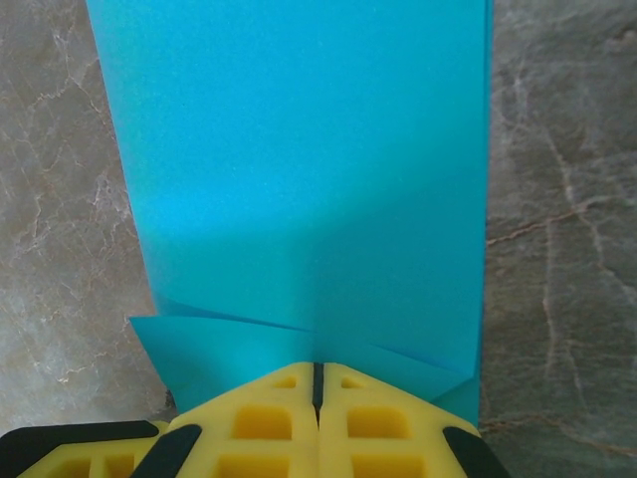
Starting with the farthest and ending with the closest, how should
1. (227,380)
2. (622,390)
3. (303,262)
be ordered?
1. (227,380)
2. (303,262)
3. (622,390)

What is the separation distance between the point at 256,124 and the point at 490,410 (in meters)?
0.074

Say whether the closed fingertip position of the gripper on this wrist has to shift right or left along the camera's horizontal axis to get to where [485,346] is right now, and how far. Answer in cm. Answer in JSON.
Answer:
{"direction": "right", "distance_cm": 3.0}

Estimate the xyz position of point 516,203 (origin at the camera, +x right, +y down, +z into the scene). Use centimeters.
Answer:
(3.1, -0.5, 6.2)

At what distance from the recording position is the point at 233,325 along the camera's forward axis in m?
0.103

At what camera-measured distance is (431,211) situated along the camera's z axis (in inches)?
2.70

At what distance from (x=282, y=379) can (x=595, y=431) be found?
5.7cm

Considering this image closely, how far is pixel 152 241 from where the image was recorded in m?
0.112

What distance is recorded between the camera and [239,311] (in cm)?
10.1

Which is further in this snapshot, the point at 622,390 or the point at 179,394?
the point at 179,394

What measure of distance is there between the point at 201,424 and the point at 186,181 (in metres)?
0.058

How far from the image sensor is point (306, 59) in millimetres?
73

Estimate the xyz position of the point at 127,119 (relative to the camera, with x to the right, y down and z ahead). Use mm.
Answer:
(-52, -31, 103)

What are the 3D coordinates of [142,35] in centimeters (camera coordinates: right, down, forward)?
(-4.3, -4.8, 9.2)

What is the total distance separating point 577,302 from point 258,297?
6.6cm

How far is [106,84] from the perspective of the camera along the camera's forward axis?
4.21 inches

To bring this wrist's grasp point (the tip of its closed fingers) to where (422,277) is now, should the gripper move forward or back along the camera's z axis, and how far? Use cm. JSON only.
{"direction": "back", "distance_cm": 2.1}

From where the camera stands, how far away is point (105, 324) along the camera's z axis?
14.6cm

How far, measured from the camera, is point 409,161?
6.8cm

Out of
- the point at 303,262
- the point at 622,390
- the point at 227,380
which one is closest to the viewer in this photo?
the point at 622,390

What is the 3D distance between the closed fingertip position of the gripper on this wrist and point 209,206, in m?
0.051

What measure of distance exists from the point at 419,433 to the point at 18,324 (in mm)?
214

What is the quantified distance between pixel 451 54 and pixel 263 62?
37 millimetres

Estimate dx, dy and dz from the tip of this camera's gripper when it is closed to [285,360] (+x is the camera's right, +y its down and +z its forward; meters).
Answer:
(-0.010, -0.004, 0.004)

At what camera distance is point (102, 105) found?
4.38 inches

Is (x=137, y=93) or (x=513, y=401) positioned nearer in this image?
(x=513, y=401)

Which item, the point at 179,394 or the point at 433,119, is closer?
the point at 433,119
